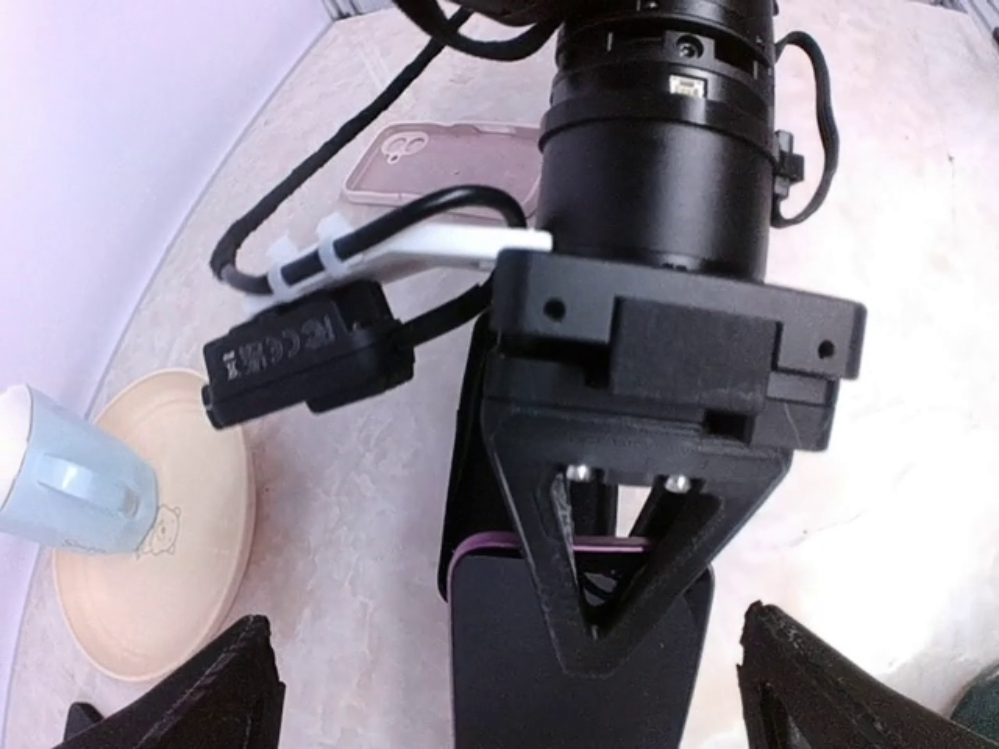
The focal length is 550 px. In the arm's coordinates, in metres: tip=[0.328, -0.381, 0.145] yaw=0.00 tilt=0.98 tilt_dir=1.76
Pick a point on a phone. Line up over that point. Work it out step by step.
Phone: at (414, 159)
Spot straight below the gripper: (551, 648)
Gap right in the picture ≈ -0.096 m
Gap up in the picture ≈ 0.312 m
Picture right, in the arm's axes = (cos(yaw), sin(yaw)) = (cos(0.00), sin(0.00)) = (1.000, 0.000)
Picture up, in the arm's axes = (-sin(yaw), cos(yaw)) = (0.000, 1.000)
Move = gap right × picture right + gap up × picture up = -0.096 × (1.000, 0.000) + 0.312 × (0.000, 1.000) = (-0.096, 0.312) m
New position = tip + move = (0.328, -0.381) + (-0.096, 0.312) = (0.232, -0.069) m
Distance to move = √((-0.096)² + 0.312²) = 0.326 m
Lined up before the move (within 0.02 m)? 0.326 ≥ 0.02, so no
